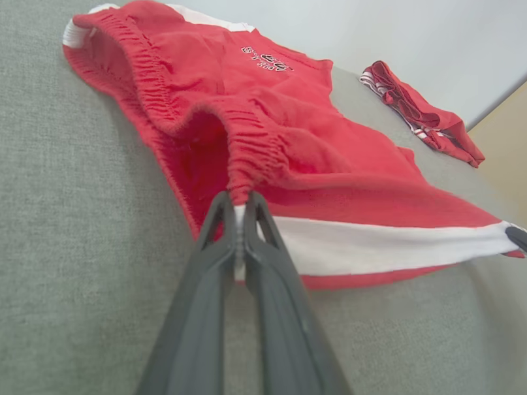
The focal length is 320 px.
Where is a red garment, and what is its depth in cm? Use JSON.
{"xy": [422, 115], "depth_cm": 44.8}
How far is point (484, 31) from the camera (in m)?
0.855
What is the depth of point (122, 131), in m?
0.183
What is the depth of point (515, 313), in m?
0.297
